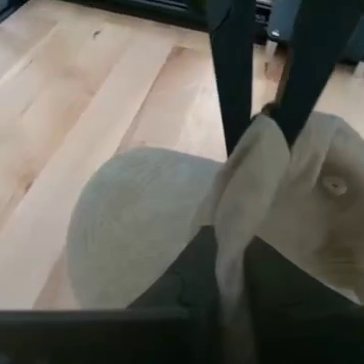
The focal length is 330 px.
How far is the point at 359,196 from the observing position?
0.119m

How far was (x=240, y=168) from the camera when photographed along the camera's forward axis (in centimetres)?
9.4

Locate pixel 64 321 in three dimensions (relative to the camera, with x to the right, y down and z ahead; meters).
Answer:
(-0.012, 0.014, 0.035)

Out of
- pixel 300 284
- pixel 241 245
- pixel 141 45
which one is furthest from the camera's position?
pixel 141 45

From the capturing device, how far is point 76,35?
383 mm

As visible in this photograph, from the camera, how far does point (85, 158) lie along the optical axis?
0.889 feet

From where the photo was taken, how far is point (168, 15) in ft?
1.351

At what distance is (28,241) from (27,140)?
96mm

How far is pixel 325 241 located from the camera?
0.420 ft

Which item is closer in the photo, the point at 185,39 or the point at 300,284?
the point at 300,284

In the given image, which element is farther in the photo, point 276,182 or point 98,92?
point 98,92

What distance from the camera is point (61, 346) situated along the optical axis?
36mm

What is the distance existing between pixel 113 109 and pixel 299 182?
9.08 inches

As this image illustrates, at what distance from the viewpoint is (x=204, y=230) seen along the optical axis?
0.328ft

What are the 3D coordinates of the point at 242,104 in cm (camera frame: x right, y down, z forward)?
(1.7, -2.1, 9.1)

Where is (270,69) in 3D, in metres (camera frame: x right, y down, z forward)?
(0.099, -0.126, 0.369)

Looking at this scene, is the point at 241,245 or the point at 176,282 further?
the point at 241,245

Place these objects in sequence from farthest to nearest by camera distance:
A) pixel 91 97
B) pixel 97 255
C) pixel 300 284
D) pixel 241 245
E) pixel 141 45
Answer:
pixel 141 45
pixel 91 97
pixel 97 255
pixel 241 245
pixel 300 284

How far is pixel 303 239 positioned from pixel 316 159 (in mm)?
32

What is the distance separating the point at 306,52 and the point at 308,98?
12 millimetres

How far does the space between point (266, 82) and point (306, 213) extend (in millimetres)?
264

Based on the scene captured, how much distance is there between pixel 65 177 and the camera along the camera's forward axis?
25.8 centimetres

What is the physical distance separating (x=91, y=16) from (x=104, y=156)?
234 mm
